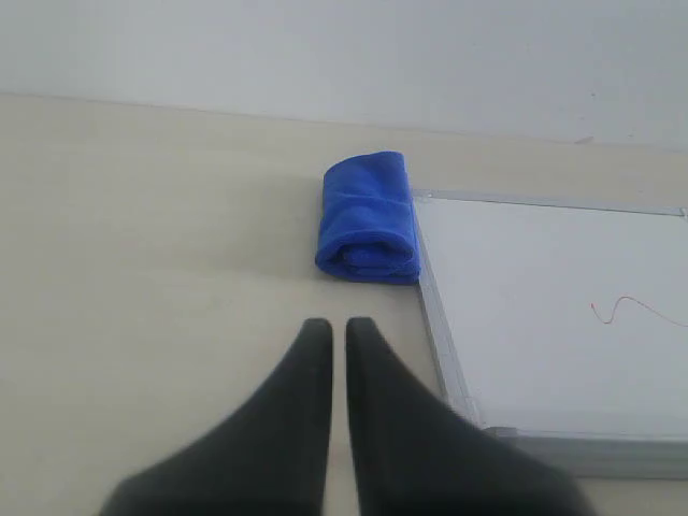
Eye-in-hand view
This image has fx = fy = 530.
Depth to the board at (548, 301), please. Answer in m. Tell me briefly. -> 0.431 m from the camera.
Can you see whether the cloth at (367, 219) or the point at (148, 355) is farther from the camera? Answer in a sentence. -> The cloth at (367, 219), it's more distant.
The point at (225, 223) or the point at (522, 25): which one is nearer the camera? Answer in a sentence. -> The point at (225, 223) is the nearer one.
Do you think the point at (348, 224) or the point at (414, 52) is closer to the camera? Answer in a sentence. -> The point at (348, 224) is closer.
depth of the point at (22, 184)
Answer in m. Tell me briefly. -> Around 0.482 m.
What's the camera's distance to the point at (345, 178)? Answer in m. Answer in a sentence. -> The point at (345, 178) sits about 0.490 m away.
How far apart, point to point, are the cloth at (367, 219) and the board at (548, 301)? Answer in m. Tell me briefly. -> Around 0.162 m.
